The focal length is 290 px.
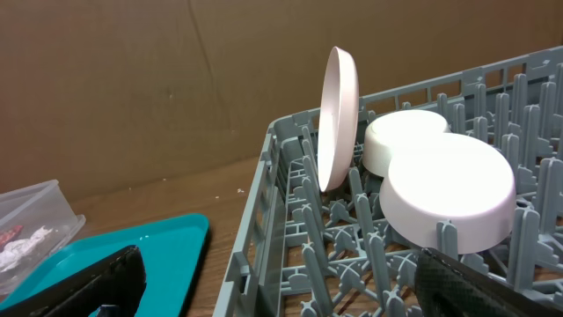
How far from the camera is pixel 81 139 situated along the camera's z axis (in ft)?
2.179

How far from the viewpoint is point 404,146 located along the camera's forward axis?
327mm

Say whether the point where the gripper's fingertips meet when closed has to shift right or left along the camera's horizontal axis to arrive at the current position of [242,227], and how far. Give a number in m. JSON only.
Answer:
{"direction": "left", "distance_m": 0.033}

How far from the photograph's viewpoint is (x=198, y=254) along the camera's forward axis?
1.250ft

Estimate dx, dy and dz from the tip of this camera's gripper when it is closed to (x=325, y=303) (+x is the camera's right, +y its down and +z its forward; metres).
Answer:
(0.040, 0.092, 0.151)

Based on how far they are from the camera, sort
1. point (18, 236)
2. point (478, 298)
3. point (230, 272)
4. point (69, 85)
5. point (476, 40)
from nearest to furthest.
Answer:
1. point (478, 298)
2. point (230, 272)
3. point (18, 236)
4. point (476, 40)
5. point (69, 85)

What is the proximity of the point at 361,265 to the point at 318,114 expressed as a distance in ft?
0.922

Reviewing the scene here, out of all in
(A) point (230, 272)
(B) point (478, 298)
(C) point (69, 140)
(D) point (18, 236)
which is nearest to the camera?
(B) point (478, 298)

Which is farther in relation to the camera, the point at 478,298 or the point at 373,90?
the point at 373,90

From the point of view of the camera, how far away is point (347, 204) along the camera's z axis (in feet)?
1.246

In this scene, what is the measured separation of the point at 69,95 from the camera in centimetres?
61.8

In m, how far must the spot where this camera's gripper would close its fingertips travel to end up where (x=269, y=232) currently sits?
0.223

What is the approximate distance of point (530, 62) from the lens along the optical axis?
0.439m

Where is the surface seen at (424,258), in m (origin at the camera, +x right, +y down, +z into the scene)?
(0.046, 0.032, 0.090)

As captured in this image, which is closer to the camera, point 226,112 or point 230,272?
point 230,272

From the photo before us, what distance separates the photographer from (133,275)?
0.089 m

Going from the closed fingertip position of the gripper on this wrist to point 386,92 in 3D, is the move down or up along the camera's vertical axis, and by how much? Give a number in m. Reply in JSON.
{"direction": "up", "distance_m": 0.143}

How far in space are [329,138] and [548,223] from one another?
0.259 m

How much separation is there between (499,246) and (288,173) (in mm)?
307

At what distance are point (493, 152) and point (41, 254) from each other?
0.685 meters

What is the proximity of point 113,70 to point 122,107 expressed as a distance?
0.081 meters

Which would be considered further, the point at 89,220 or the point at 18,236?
the point at 89,220

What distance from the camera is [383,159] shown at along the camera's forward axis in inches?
13.77

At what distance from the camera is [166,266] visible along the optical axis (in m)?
0.399

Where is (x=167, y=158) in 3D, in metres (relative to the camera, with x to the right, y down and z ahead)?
(-0.265, 0.002, 0.677)

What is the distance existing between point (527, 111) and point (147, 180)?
2.391 feet

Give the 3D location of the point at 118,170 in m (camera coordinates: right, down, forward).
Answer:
(-0.395, 0.033, 0.699)
